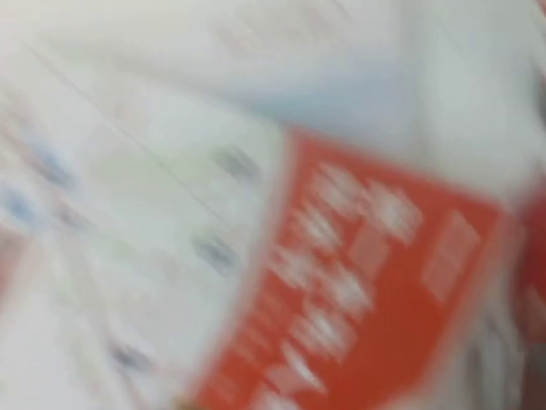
What's the depth of pixel column 422, row 181 in this frame in cm? A rough figure will do. Tell me briefly.
Roughly 32 centimetres from the viewpoint.

Determine whether pixel column 210, row 288 or pixel column 197, row 58 is closer to the camera. Answer in a sentence.
Pixel column 210, row 288 is in front.

If I drew a straight line from pixel column 210, row 288 to pixel column 422, row 181, how long would it be in cm? A rough figure will do. Tell me briefly.
Straight line: 9 centimetres.

How far away from the viewer does pixel column 237, row 269 sit in cm? A rough figure will do. Answer in a sentence.
That's 33 centimetres.

